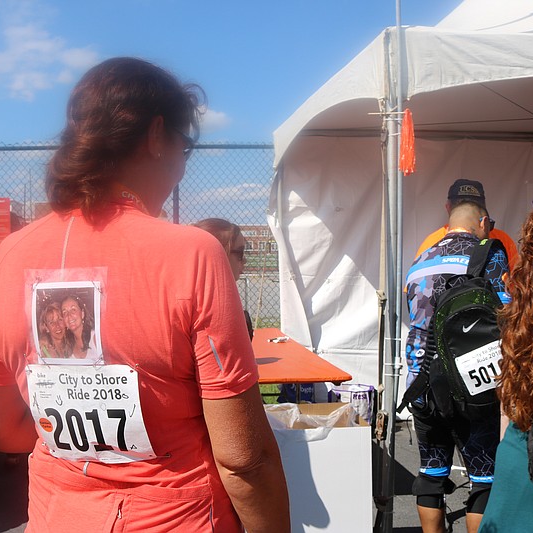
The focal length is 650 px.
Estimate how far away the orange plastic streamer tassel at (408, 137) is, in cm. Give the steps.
Opposite edges: (407, 108), (407, 175)
True span ≈ 34.6 cm
Span in pixels = 175 − 108 = 67 px
Distance = focal length × true span / span in pixels = 650 × 34.6 / 67 = 335.7 cm
